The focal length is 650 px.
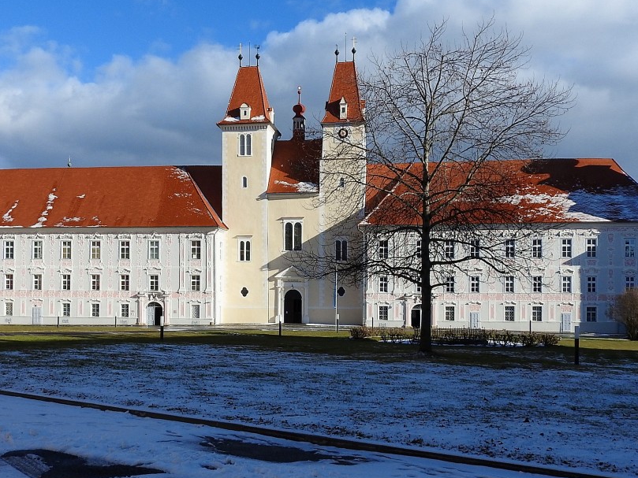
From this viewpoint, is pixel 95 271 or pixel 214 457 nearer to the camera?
pixel 214 457

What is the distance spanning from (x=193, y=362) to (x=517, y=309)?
34.4 m

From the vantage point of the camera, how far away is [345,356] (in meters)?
23.2

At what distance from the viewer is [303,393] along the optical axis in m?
14.0

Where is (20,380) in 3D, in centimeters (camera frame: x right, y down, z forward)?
(-696, 331, 1494)

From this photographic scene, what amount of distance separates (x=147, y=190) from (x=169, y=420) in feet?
148

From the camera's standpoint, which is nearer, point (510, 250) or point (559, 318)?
point (510, 250)

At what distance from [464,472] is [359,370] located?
10.9 m

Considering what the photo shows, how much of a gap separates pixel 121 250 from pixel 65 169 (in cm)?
1018

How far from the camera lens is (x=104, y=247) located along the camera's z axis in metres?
52.0

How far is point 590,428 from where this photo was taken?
1073 centimetres

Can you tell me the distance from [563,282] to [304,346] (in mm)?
28720

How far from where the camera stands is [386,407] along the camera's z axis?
40.9 ft

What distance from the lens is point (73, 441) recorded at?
888 cm

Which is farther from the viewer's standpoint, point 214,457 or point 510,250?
point 510,250

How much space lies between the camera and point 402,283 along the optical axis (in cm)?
4885

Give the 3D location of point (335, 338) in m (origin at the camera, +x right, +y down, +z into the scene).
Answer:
(0.87, 5.27, 34.52)

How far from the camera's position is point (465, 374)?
59.6ft

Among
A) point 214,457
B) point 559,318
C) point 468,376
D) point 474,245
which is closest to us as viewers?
point 214,457

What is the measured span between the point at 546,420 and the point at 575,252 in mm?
40459

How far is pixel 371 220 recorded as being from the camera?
4349cm

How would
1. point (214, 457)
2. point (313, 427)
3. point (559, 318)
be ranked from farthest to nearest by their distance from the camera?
point (559, 318) > point (313, 427) > point (214, 457)

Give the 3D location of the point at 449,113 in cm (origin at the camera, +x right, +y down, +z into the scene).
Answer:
(471, -454, 2408)
